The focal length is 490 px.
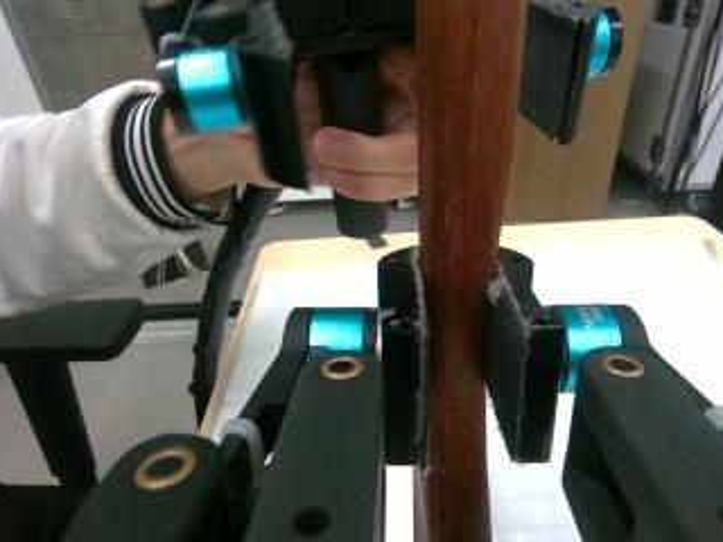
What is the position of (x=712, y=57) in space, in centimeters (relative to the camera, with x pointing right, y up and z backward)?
(78.5, 47.8, -103.0)

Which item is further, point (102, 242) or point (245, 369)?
point (245, 369)

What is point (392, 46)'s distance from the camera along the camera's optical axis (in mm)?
169

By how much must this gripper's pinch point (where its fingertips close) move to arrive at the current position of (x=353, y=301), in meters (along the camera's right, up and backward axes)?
(-0.025, -0.025, -0.396)

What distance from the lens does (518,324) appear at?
74 mm

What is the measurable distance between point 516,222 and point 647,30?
3.091 ft

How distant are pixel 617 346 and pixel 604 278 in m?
0.48

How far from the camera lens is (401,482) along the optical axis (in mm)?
327

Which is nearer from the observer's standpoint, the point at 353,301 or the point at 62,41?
the point at 353,301

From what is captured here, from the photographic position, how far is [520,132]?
176.3 centimetres

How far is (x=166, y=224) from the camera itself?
29.9cm

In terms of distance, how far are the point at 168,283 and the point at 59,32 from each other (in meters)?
1.40

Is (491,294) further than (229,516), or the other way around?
(491,294)

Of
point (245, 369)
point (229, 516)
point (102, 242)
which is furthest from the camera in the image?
point (245, 369)

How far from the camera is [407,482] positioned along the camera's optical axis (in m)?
0.33

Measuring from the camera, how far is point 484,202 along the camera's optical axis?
3.00 inches

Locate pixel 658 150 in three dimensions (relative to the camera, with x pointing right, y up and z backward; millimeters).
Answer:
(1200, 489, -1885)

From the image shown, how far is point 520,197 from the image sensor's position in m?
1.89

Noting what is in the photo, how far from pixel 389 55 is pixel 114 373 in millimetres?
1503

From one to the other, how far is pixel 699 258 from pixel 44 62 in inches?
109.59

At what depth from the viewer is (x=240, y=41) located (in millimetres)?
116

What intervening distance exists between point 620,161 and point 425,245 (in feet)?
8.11

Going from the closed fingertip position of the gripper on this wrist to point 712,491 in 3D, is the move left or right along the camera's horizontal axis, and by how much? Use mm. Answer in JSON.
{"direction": "right", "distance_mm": 16}

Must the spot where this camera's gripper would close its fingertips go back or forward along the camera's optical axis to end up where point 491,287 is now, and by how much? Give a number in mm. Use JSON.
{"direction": "back", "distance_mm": 27}

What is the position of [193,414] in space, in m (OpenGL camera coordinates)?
(-0.426, -0.366, -1.289)

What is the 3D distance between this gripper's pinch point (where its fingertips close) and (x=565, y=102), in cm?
7.0

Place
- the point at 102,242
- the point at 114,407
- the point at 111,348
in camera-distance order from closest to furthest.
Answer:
1. the point at 102,242
2. the point at 111,348
3. the point at 114,407
